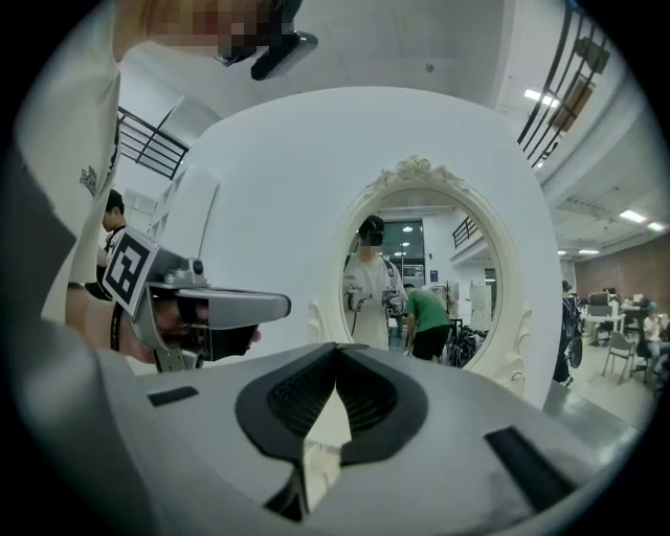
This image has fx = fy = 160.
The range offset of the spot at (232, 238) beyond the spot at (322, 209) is 0.18 meters.
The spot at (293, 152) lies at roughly 0.68 meters from the camera.
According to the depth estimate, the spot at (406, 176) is 0.41 meters from the camera.
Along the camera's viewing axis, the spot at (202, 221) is 0.85 meters out.
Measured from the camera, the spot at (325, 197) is 0.55 meters away.
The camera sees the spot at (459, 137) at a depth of 0.39 meters.
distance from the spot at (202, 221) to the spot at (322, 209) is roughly 0.90 meters
